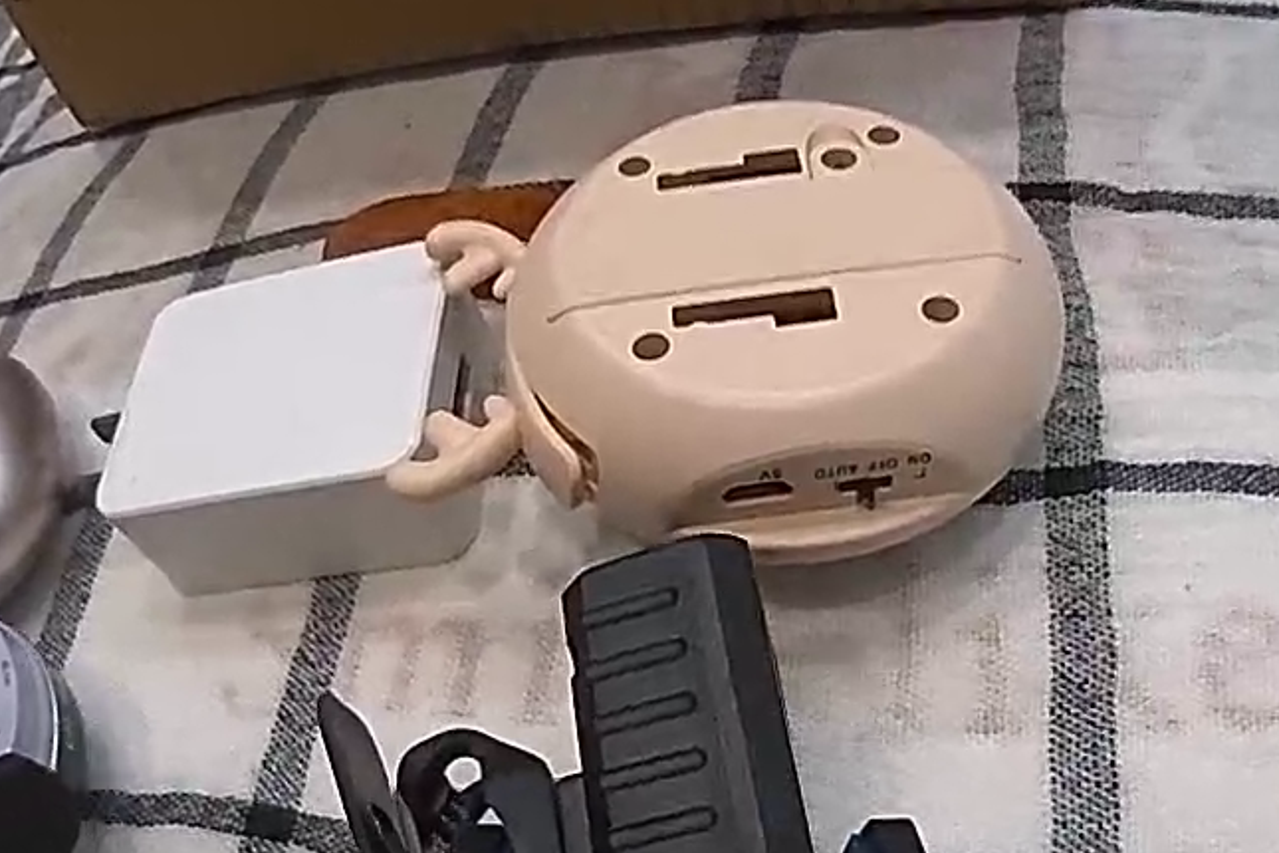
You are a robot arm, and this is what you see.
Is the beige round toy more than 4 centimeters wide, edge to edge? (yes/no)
yes

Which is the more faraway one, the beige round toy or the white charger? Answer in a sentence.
Of the beige round toy and the white charger, the one with the larger depth is the white charger.

